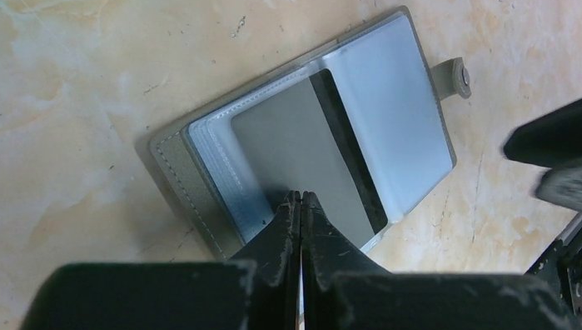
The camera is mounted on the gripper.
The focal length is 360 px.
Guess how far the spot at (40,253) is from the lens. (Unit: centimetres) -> About 11.4 centimetres from the camera.
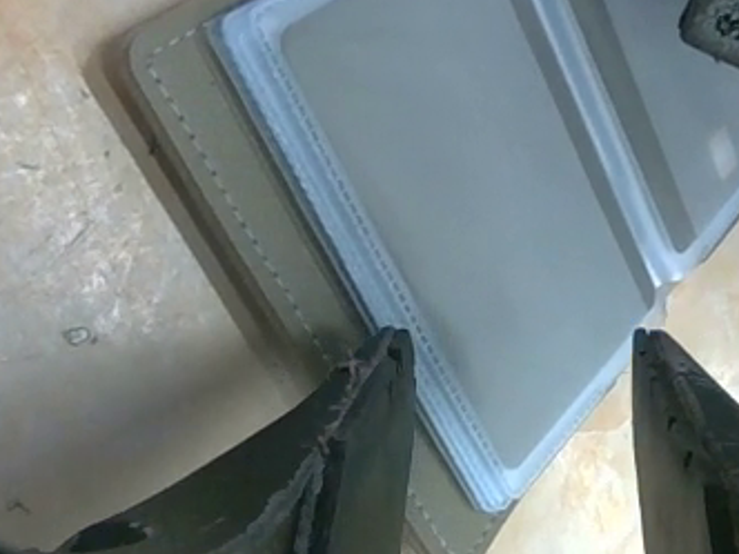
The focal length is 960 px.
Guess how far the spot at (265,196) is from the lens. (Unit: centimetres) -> About 15.1 centimetres from the camera.
